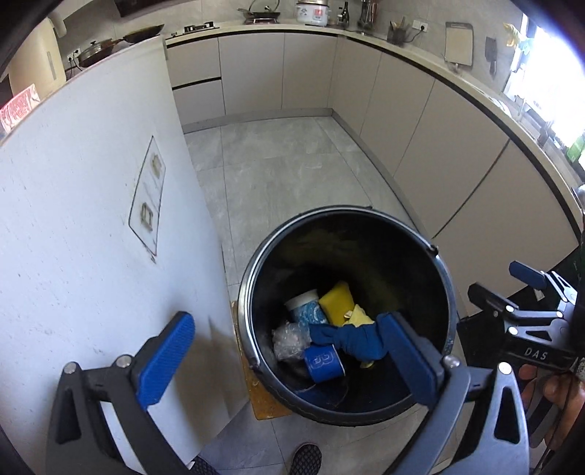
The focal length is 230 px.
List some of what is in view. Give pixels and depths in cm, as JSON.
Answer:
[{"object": "bucket", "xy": [256, 278], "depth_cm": 20.9}, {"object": "black bin", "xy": [448, 292], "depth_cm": 20.7}, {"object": "dark blue cloth", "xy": [351, 340], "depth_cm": 31.6}, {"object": "yellow sponge", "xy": [337, 300], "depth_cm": 37.6}, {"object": "plain blue cup", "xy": [324, 364], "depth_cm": 31.4}]

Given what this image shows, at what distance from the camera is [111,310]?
133 millimetres

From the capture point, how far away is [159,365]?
0.071 meters

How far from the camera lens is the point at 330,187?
1.187 metres

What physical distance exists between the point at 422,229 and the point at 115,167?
1.231 m

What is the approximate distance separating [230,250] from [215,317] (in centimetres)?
47.7

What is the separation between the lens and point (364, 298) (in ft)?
1.231

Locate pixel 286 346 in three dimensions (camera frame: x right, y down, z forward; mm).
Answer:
(1, 156, 333)

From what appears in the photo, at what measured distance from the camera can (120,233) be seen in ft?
0.561

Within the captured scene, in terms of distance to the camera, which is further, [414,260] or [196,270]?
[196,270]

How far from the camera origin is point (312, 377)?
12.28 inches

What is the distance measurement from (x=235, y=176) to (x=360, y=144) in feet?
2.877

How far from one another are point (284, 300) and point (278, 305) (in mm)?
17

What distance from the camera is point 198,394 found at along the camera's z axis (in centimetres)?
25.4

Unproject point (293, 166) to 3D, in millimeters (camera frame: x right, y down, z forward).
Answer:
(46, -489, 1260)

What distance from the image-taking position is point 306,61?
115.5 centimetres

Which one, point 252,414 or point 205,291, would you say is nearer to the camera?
point 205,291

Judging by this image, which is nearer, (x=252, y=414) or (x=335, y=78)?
(x=252, y=414)
